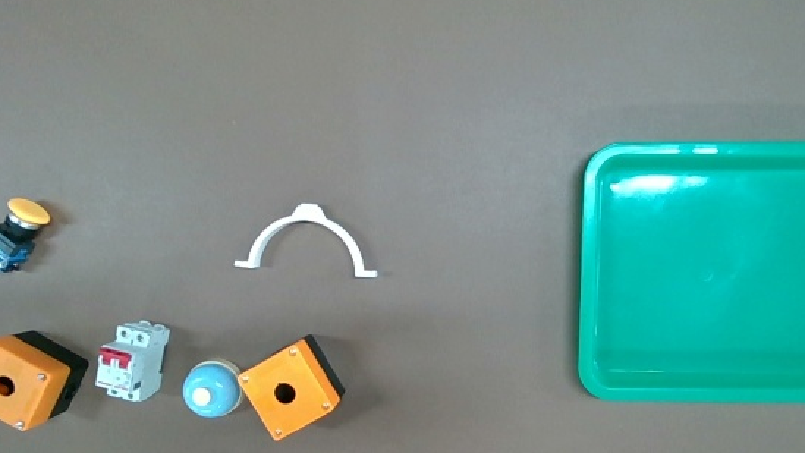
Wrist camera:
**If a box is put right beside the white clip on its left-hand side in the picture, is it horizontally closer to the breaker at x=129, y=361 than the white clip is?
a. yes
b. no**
a

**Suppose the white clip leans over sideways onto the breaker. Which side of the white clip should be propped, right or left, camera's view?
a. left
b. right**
a

